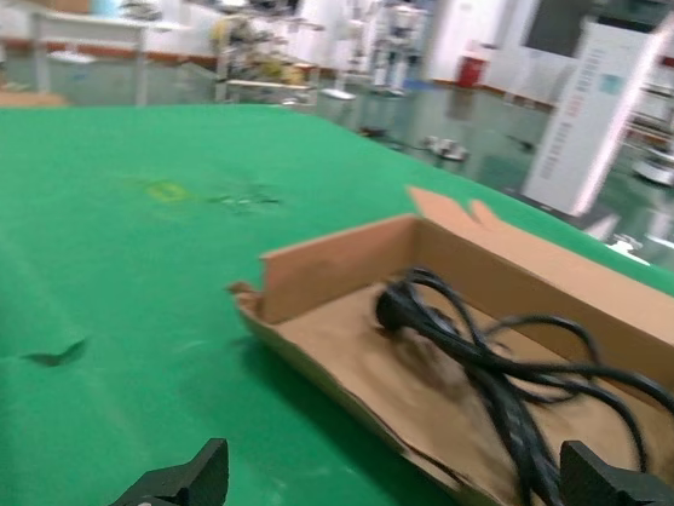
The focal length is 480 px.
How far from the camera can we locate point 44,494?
202 mm

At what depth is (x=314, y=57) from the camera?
5.195 meters

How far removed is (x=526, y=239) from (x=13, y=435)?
519 millimetres

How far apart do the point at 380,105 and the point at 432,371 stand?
533.2 cm

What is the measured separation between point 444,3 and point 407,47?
0.975 m

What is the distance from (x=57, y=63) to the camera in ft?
14.445

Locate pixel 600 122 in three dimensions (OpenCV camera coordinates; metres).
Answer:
(1.218, -0.601, 2.122)

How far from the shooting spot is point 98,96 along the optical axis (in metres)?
3.732

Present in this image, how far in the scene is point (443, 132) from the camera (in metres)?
4.767

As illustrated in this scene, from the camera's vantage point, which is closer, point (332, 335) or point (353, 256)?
point (332, 335)

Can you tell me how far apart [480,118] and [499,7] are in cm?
173.5

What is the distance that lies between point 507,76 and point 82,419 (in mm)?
7112

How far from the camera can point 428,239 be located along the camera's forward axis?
420 mm

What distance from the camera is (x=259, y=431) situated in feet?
0.826

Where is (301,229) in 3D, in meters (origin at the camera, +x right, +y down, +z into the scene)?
(-0.034, -0.023, 0.475)

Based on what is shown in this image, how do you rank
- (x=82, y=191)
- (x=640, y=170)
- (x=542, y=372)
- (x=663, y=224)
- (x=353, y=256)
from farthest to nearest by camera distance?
1. (x=640, y=170)
2. (x=663, y=224)
3. (x=82, y=191)
4. (x=353, y=256)
5. (x=542, y=372)

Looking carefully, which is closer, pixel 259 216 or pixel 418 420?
pixel 418 420

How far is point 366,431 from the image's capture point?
26.5 centimetres

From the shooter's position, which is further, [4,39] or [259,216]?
[4,39]

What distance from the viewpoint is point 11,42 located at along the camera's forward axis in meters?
4.123

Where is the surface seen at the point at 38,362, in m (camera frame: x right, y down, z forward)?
(-0.156, 0.057, 0.253)

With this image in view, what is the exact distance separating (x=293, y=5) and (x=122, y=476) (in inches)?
192.46

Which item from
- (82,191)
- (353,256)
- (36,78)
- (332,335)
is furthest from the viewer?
(36,78)
